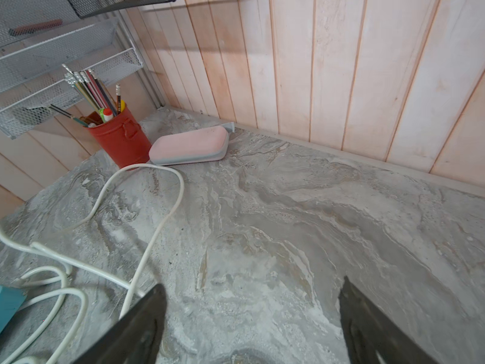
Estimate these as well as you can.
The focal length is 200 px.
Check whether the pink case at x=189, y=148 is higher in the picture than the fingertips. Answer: yes
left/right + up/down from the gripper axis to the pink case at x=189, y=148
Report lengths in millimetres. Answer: left 139 mm and down 48 mm
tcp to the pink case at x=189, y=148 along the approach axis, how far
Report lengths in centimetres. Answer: approx. 34.4 cm
